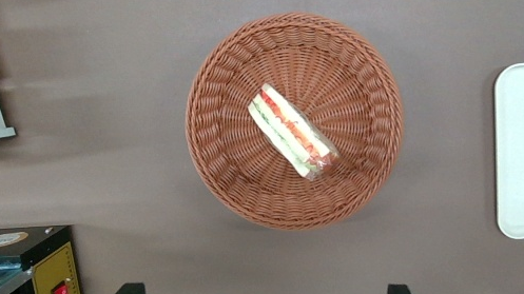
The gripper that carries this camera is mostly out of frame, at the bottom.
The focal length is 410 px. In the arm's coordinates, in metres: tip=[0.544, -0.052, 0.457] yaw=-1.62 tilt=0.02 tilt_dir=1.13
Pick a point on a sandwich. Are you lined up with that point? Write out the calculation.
Sandwich: pixel (291, 132)
Where the gripper would land: (294, 159)
Gap right in the picture: about -0.005 m
Gap up in the picture: about 0.031 m
Picture right, in the arm's axes = (cos(yaw), sin(yaw)) = (cos(-1.62), sin(-1.62)) = (-0.049, -0.999)
Picture up, in the arm's axes = (-sin(yaw), cos(yaw)) = (0.999, -0.049)
Move = gap right * picture right + gap up * picture up = -0.005 * (-0.049, -0.999) + 0.031 * (0.999, -0.049) = (0.031, 0.003) m
Target = tip + move = (0.544, -0.052) + (0.031, 0.003) = (0.575, -0.049) m
Distance to move = sqrt(0.031^2 + 0.003^2) = 0.031 m
Lined up (within 0.02 m)? 0.031 >= 0.02, so no
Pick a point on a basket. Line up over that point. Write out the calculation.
Basket: pixel (213, 154)
Where the gripper would land: (294, 159)
Gap right in the picture: about -0.119 m
Gap up in the picture: about -0.006 m
Picture right, in the arm's axes = (cos(yaw), sin(yaw)) = (cos(-1.62), sin(-1.62)) = (-0.049, -0.999)
Picture up, in the arm's axes = (-sin(yaw), cos(yaw)) = (0.999, -0.049)
Move = gap right * picture right + gap up * picture up = -0.119 * (-0.049, -0.999) + (-0.006) * (0.999, -0.049) = (0.000, 0.119) m
Target = tip + move = (0.544, -0.052) + (0.000, 0.119) = (0.544, 0.067) m
Distance to move = sqrt(0.000^2 + 0.119^2) = 0.119 m
Already lined up (within 0.02 m)? 0.119 >= 0.02, so no
